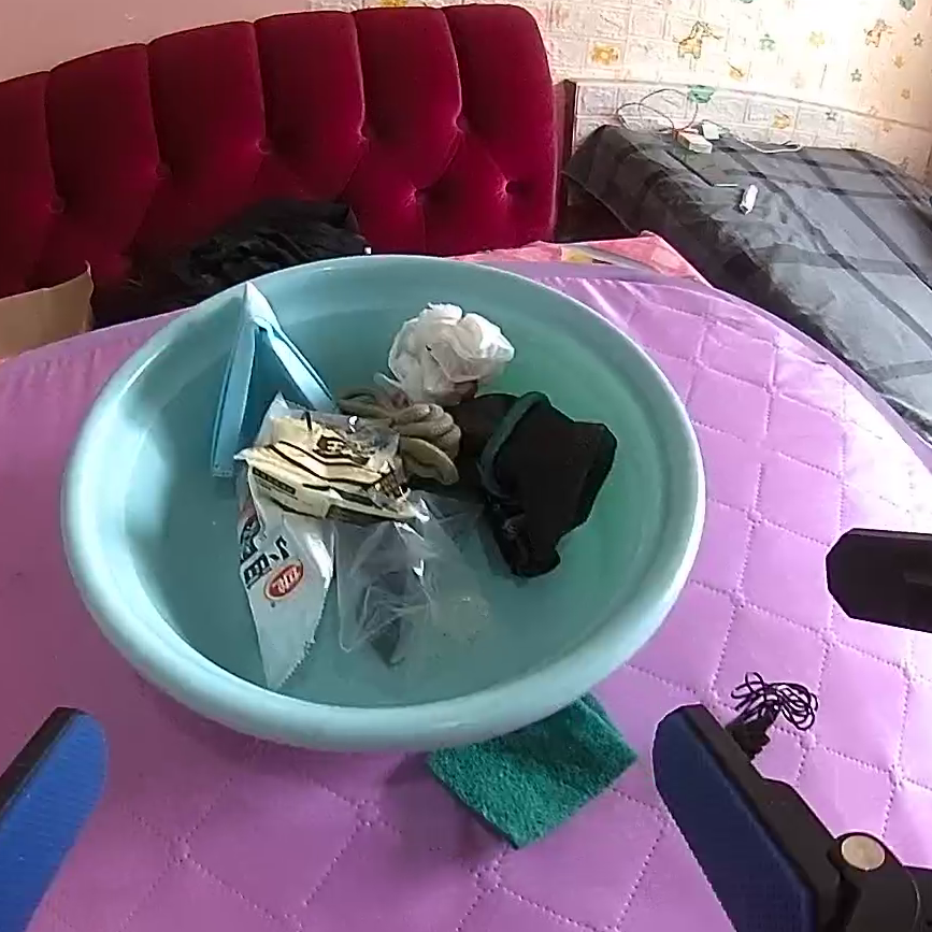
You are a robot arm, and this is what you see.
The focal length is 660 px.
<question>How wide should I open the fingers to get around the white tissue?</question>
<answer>roughly 5.6 centimetres</answer>
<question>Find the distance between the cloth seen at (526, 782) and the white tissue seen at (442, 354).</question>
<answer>It comes to 20.5 centimetres.</answer>
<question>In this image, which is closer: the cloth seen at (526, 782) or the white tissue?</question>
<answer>The cloth, it seems.</answer>
